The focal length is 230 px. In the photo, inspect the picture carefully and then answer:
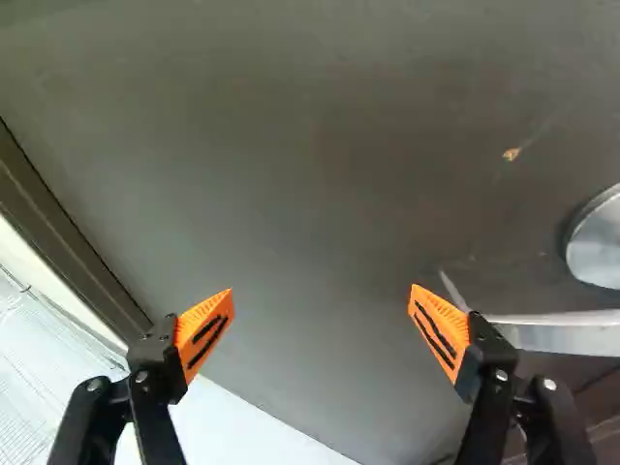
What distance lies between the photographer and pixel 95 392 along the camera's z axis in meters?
0.095

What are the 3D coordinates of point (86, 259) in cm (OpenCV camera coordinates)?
(-58.8, 4.4, 56.8)

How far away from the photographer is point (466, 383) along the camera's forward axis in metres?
0.113

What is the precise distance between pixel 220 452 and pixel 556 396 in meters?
1.123

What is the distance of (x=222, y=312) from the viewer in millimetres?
167

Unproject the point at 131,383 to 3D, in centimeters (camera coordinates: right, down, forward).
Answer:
(-8.2, 6.2, 9.8)

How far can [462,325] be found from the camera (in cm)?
13.2

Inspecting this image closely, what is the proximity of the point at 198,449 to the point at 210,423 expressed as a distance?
0.085 meters

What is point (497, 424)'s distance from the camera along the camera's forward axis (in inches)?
3.29

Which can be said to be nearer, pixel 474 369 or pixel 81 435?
pixel 81 435

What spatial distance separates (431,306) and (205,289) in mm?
387

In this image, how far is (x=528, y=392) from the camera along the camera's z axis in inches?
3.93

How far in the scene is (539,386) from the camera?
10.0 cm

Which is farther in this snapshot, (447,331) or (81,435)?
(447,331)

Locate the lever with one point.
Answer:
[562, 335]

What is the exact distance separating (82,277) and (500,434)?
849mm

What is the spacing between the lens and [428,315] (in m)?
0.152
